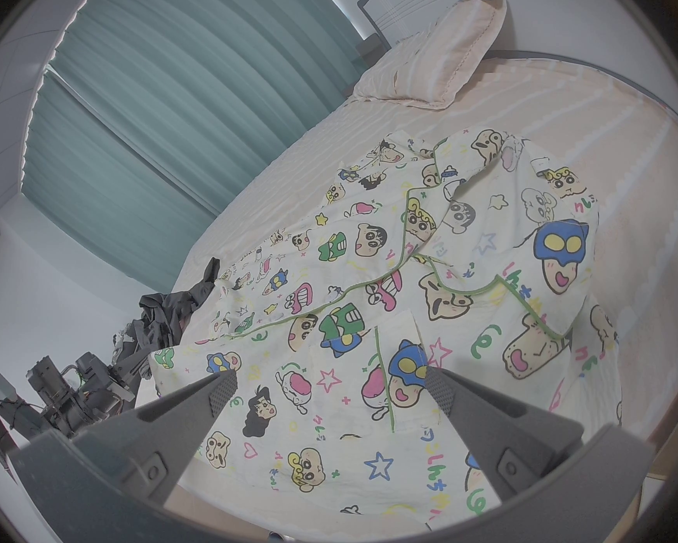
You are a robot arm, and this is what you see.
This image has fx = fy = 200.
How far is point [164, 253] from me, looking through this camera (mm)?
Approximately 1715 mm
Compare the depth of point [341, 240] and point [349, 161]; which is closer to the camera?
Point [341, 240]
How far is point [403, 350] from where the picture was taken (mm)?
Approximately 155 mm
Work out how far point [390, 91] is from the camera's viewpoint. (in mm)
Approximately 465 mm
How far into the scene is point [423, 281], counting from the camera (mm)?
Approximately 169 mm
